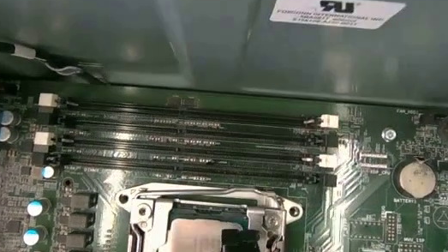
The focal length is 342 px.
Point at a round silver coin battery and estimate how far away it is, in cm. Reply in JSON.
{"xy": [416, 177], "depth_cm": 18.4}
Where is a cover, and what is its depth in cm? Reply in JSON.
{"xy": [142, 218], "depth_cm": 18.1}
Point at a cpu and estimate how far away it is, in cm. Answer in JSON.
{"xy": [195, 239], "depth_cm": 17.7}
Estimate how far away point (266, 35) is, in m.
0.107
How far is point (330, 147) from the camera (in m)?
0.175
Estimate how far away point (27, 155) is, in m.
0.189
